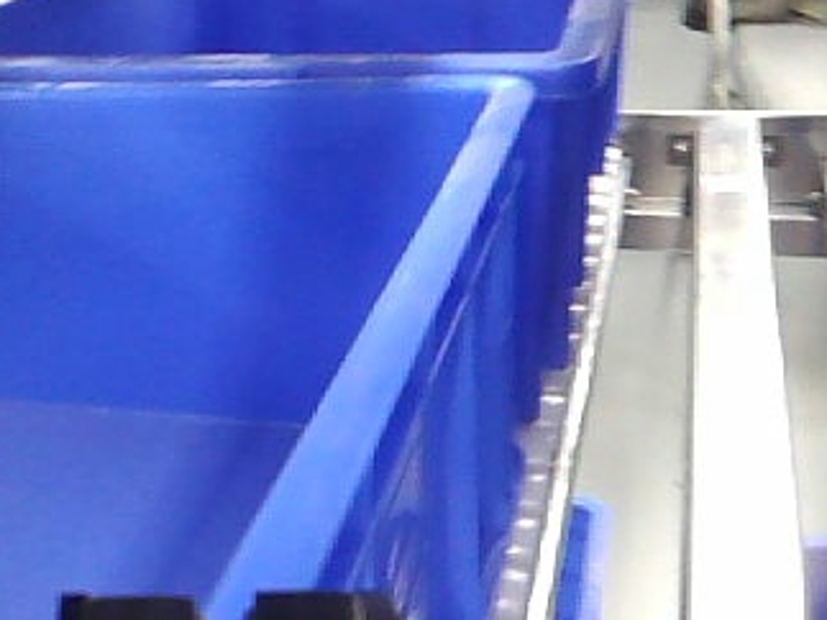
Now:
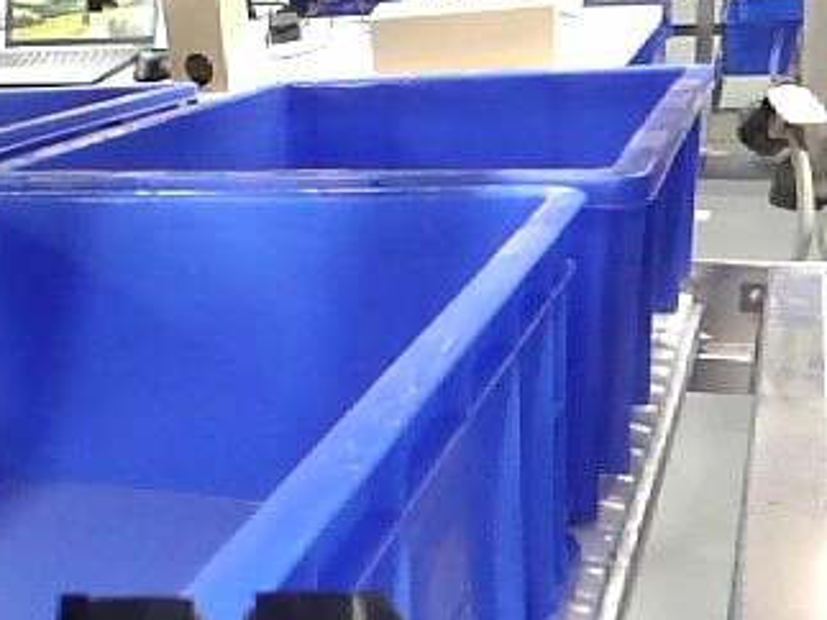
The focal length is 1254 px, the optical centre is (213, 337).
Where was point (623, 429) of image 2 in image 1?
[563, 316]
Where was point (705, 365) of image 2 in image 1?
[633, 221]
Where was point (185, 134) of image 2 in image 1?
out of view
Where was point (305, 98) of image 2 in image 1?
out of view
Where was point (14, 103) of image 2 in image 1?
out of view
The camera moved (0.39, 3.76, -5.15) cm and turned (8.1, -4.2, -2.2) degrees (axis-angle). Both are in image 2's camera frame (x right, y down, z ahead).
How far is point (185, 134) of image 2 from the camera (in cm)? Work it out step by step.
Match in image 1: out of view, so can't triangulate
Estimated depth ≈ 88.8 cm
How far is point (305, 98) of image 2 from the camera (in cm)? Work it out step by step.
Match in image 1: out of view, so can't triangulate
Estimated depth ≈ 101.4 cm
